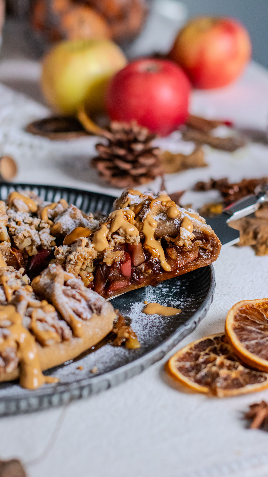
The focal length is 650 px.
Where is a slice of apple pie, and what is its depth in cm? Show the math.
Location: (138, 244)
Edge pixels: (54, 259), (212, 230)
Size in pixels = √((212 - 54)² + (259 - 230)²) = 161 px
Real size ≈ 9.6 cm
Depth = focal length × real size / size in pixels = 650 × 9.6 / 161 = 38.8 cm
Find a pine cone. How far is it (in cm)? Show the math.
Location: (127, 155)
Edge pixels: (109, 128), (145, 183)
Size in pixels = √((145 - 109)² + (183 - 128)²) = 66 px
Real size ≈ 5.3 cm
Depth = focal length × real size / size in pixels = 650 × 5.3 / 66 = 52.2 cm
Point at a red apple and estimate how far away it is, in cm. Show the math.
Location: (149, 95)
Edge pixels: (106, 91), (188, 99)
Size in pixels = √((188 - 106)² + (99 - 91)²) = 82 px
Real size ≈ 7.3 cm
Depth = focal length × real size / size in pixels = 650 × 7.3 / 82 = 57.9 cm
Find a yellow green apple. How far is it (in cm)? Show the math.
Location: (80, 74)
Edge pixels: (47, 99), (116, 45)
Size in pixels = √((116 - 47)² + (99 - 45)²) = 88 px
Real size ≈ 8.3 cm
Depth = focal length × real size / size in pixels = 650 × 8.3 / 88 = 61.3 cm
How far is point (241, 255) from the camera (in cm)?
44.8
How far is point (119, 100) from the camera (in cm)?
57.3
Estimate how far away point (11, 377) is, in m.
0.334
